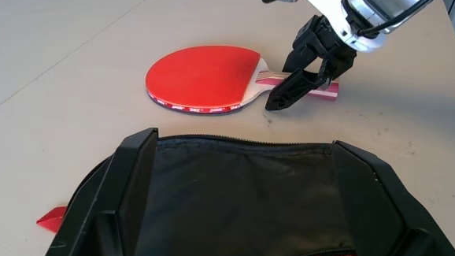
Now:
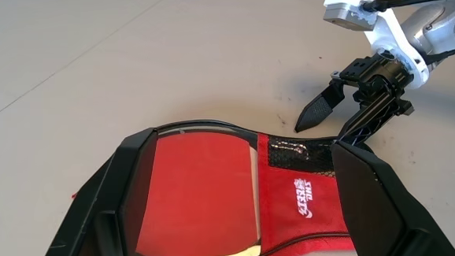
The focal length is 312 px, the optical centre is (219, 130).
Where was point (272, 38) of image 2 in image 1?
[254, 34]
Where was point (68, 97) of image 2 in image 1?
[40, 109]
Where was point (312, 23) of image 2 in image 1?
[293, 17]
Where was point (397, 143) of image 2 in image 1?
[391, 133]
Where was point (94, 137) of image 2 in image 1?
[67, 149]
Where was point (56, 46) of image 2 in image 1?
[27, 58]
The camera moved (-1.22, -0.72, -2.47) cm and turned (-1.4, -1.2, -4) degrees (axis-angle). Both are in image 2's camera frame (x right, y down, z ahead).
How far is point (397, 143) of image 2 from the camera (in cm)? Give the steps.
In image 1: (391, 133)
Lens distortion: small
With the camera's turn undone = (391, 133) rotated by (1.4, 1.2, 4) degrees = (399, 138)
Shift in y = 138 − 143 = -5 px, too small to triangulate
Estimated depth ≈ 35.0 cm
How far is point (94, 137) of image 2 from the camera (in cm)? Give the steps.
In image 1: (67, 149)
Lens distortion: small
With the camera's turn undone = (67, 149) rotated by (1.4, 1.2, 4) degrees = (74, 131)
Shift in x = 74 − 94 = -20 px
Pixels from centre = 74 − 219 = -145 px
Depth = (focal length × move right − pixels from centre × move ahead) / shift = (312 × (-1.22) − (-145) × (-2.47)) / (-20) = (-380.64 − 358.15) / (-20) = -738.79 / (-20) = 36.9 cm
